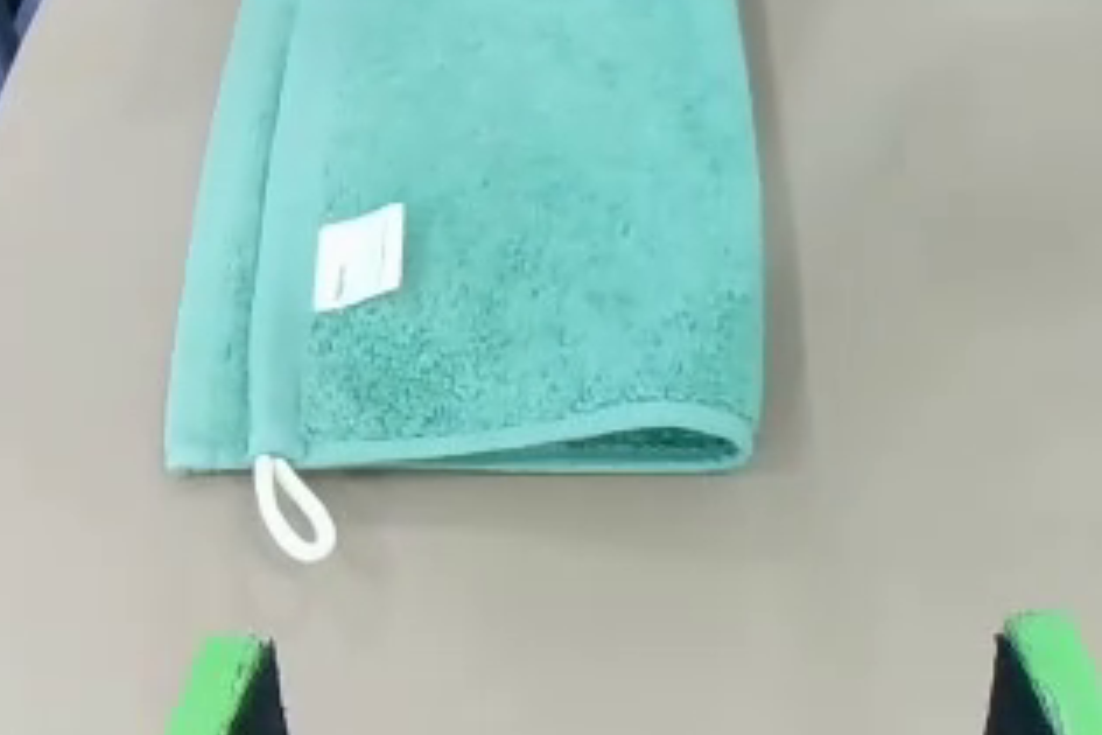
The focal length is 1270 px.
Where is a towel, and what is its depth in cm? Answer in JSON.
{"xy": [481, 145], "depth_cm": 41.7}
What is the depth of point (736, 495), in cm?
36.0
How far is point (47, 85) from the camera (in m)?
0.44
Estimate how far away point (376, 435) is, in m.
0.36
